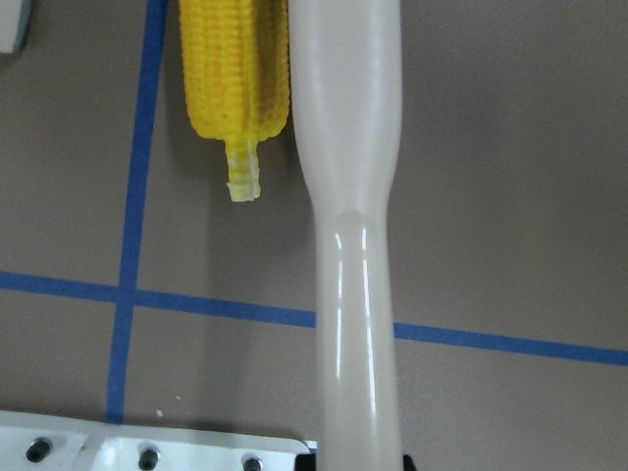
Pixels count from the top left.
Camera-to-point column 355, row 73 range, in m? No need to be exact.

0.14 m

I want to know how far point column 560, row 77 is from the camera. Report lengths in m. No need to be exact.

0.26 m

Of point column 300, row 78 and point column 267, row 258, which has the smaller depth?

Point column 300, row 78

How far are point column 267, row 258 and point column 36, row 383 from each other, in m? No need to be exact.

0.15 m

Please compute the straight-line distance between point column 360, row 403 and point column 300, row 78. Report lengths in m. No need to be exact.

0.10 m

